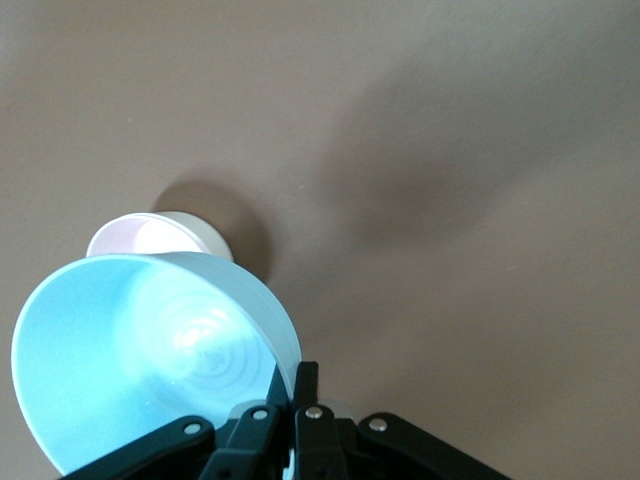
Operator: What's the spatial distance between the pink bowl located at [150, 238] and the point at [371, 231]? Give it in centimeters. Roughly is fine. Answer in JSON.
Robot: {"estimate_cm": 17}
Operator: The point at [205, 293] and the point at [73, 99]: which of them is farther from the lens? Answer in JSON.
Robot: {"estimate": "point at [73, 99]"}
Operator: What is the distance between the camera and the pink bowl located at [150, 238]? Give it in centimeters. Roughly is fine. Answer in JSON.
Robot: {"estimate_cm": 30}
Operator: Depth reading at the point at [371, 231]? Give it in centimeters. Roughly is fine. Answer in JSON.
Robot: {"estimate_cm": 29}
